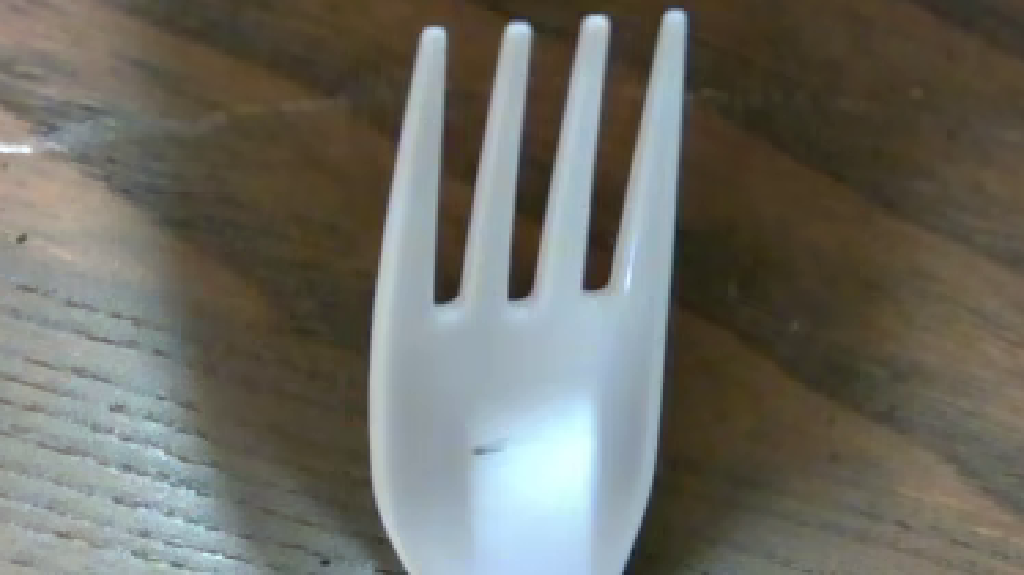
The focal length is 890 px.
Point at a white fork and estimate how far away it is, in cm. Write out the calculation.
Position in the image: (513, 379)
Opposite edges: (371, 409), (655, 433)
Size in the image = sqrt((655 - 371)**2 + (433 - 409)**2) = 285 px
Real size ~ 2.6 cm
Distance = focal length * real size / size in the image = 890 * 2.6 / 285 = 8.1 cm
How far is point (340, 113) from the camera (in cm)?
7.1
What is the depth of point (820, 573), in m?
0.092
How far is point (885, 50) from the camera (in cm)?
6.9
